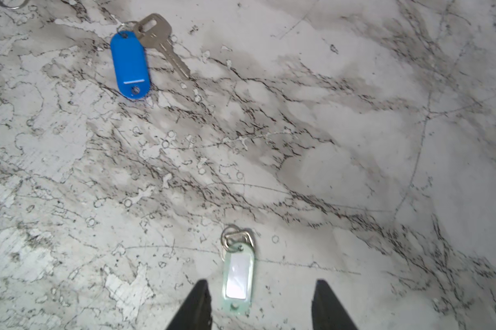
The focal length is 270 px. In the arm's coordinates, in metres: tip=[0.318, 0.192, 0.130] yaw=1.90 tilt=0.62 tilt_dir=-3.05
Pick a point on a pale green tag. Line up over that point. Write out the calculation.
Pale green tag: at (240, 277)
Spot straight below the gripper: (236, 233)
Offset right in the image ≈ 0.003 m
Offset up in the image ≈ -0.029 m
Image right, in the arm's axes = (cos(yaw), sin(yaw)) = (cos(1.90), sin(1.90)) = (-0.323, 0.946)
Image up, in the arm's axes = (-sin(yaw), cos(yaw)) = (-0.946, -0.323)
Move = offset right * image right + offset up * image up = 0.003 * (-0.323, 0.946) + (-0.029) * (-0.946, -0.323) = (0.026, 0.012) m
Goal = tip + move = (0.318, 0.192) + (0.026, 0.012) = (0.344, 0.204) m
Length of the move = sqrt(0.026^2 + 0.012^2) = 0.029 m
Lined up before the move (within 0.02 m)? 0.029 >= 0.02, so no
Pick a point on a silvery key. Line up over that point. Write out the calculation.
Silvery key: at (160, 43)
Spot straight below the gripper: (236, 233)
Offset right in the image ≈ -0.058 m
Offset up in the image ≈ 0.135 m
Image right, in the arm's axes = (cos(yaw), sin(yaw)) = (cos(1.90), sin(1.90)) = (-0.323, 0.946)
Image up, in the arm's axes = (-sin(yaw), cos(yaw)) = (-0.946, -0.323)
Move = offset right * image right + offset up * image up = -0.058 * (-0.323, 0.946) + 0.135 * (-0.946, -0.323) = (-0.109, -0.098) m
Goal = tip + move = (0.318, 0.192) + (-0.109, -0.098) = (0.209, 0.094) m
Length of the move = sqrt((-0.109)^2 + (-0.098)^2) = 0.147 m
Lined up before the move (within 0.02 m)? 0.147 >= 0.02, so no
